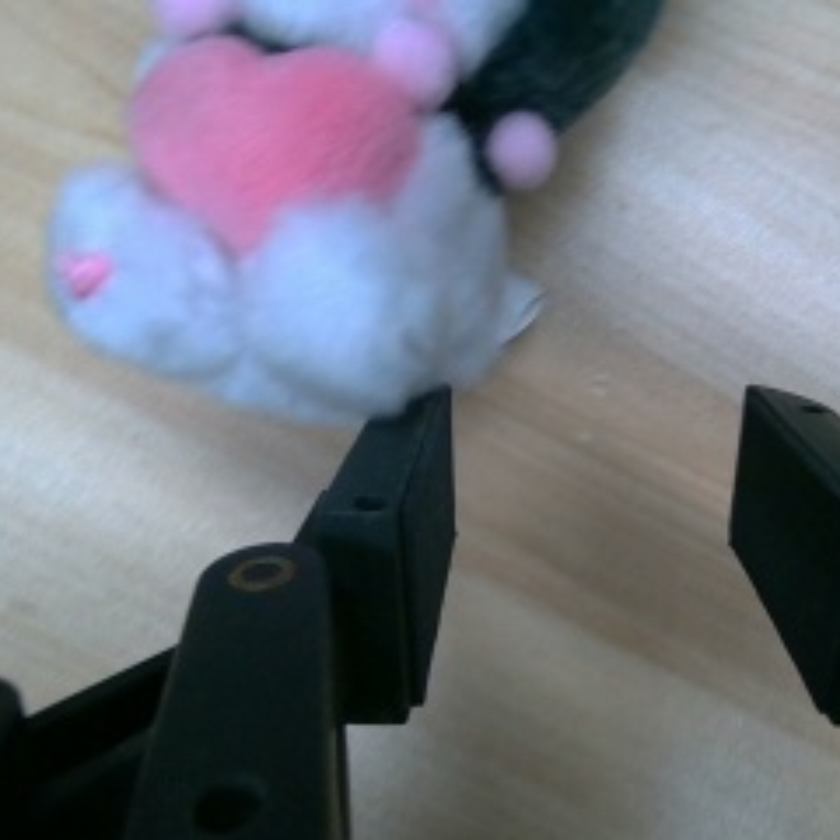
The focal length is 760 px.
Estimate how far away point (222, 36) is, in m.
0.087
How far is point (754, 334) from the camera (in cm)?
13.3
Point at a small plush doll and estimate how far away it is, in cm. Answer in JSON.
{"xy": [281, 267], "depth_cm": 8.3}
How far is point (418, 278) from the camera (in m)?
0.088
